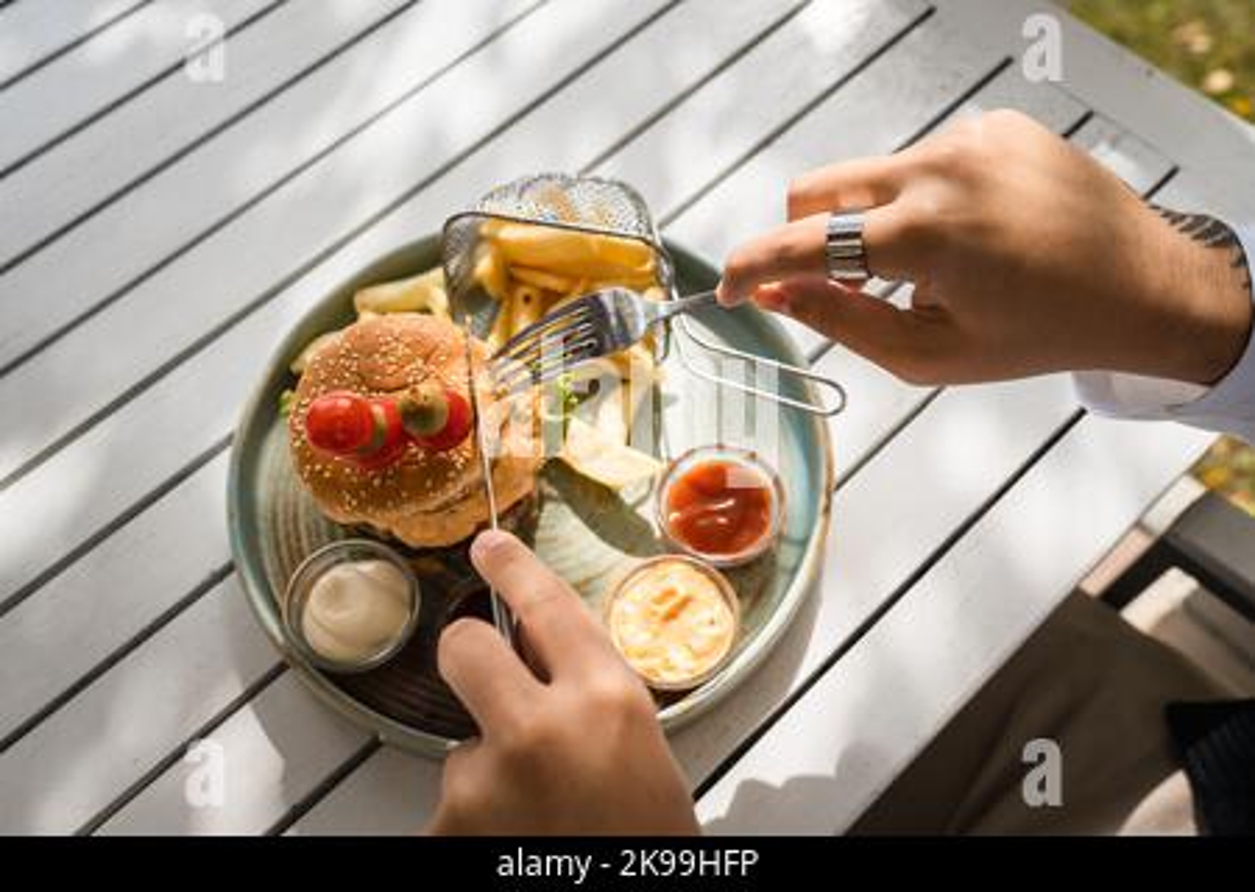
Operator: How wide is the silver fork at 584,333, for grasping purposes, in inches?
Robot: Best guess: 1.0 in.
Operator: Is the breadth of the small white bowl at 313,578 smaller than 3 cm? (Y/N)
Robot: N.
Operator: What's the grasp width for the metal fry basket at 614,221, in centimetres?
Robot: Something like 9.1 cm.
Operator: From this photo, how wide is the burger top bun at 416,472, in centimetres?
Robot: 10.0 cm wide.
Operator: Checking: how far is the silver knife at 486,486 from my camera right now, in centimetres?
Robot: 66.9 cm or so.
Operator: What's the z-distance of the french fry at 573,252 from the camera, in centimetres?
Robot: The camera is 70.0 cm from the french fry at 573,252.
